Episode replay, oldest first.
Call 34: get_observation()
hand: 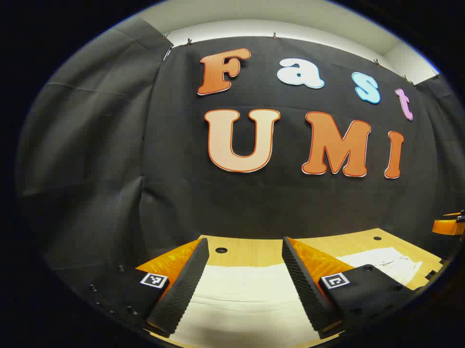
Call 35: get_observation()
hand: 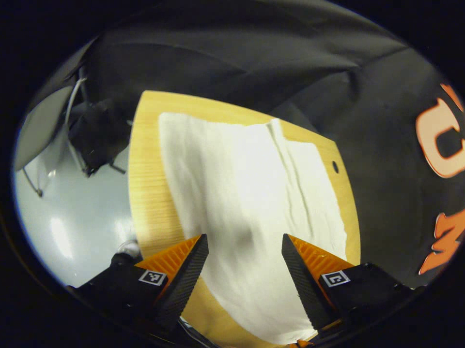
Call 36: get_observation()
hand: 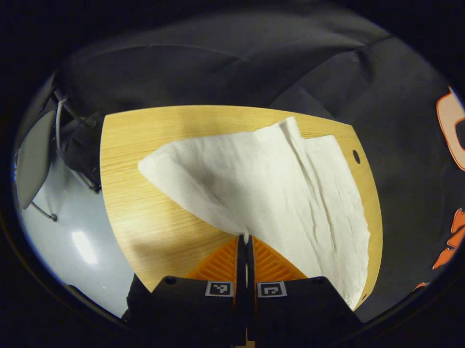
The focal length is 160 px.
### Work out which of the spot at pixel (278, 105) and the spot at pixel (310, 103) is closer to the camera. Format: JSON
{"result": "spot at pixel (310, 103)"}

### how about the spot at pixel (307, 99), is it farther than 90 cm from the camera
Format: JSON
{"result": false}

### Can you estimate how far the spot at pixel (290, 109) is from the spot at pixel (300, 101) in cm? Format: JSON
{"result_cm": 7.1}

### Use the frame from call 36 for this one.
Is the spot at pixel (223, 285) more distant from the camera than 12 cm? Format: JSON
{"result": false}

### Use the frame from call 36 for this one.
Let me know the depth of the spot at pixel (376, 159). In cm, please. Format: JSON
{"result_cm": 40.8}

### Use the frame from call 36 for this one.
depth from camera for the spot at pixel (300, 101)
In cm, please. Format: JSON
{"result_cm": 57.1}

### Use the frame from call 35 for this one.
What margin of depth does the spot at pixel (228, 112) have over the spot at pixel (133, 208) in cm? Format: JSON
{"result_cm": 13.4}

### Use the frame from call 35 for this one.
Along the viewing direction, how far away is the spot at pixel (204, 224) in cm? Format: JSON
{"result_cm": 18.5}

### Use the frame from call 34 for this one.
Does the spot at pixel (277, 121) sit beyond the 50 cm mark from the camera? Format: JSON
{"result": true}

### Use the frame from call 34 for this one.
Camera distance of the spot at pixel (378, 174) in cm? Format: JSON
{"result_cm": 57.7}

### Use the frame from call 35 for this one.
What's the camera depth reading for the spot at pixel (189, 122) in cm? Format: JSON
{"result_cm": 23.1}

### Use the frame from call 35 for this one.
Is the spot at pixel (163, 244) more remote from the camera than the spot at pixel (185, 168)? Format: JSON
{"result": false}

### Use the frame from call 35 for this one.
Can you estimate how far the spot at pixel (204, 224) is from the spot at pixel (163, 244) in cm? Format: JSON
{"result_cm": 6.3}

